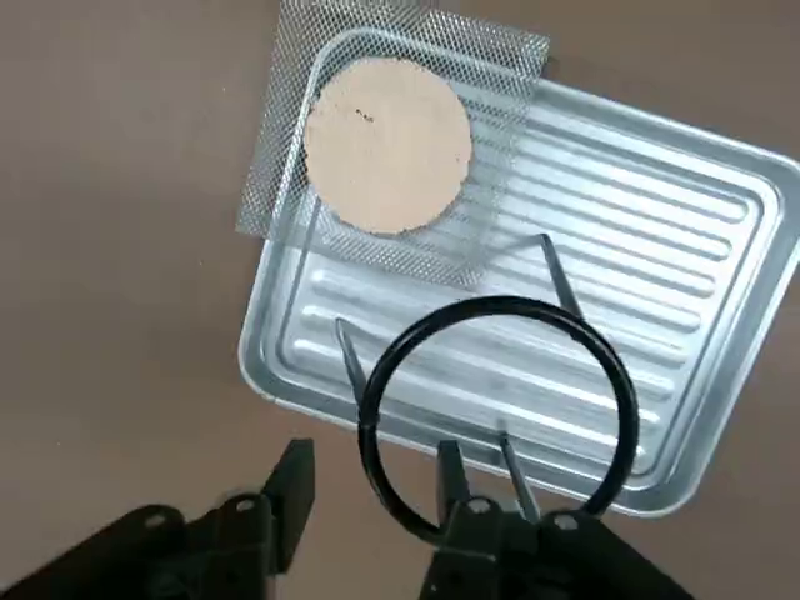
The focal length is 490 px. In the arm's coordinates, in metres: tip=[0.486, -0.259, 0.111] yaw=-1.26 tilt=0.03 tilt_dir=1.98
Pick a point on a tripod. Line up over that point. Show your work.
Tripod: pixel (499, 414)
Going straight down, the gripper lands at: (376, 464)
Offset right in the picture: about 0.057 m
Offset up in the picture: about -0.023 m, ignoring height (the point only appears above the landing spot because of the viewpoint)
Picture right, in the arm's axes = (cos(yaw), sin(yaw)) = (cos(-1.26), sin(-1.26)) = (0.306, -0.952)
Picture up, in the arm's axes = (-sin(yaw), cos(yaw)) = (0.952, 0.306)
Move = offset right * picture right + offset up * picture up = 0.057 * (0.306, -0.952) + (-0.023) * (0.952, 0.306) = (-0.004, -0.061) m
Goal = tip + move = (0.486, -0.259) + (-0.004, -0.061) = (0.482, -0.320) m
Distance to move = sqrt((-0.004)^2 + (-0.061)^2) = 0.061 m
Lined up before moving (within 0.02 m)? 0.061 >= 0.02, so no
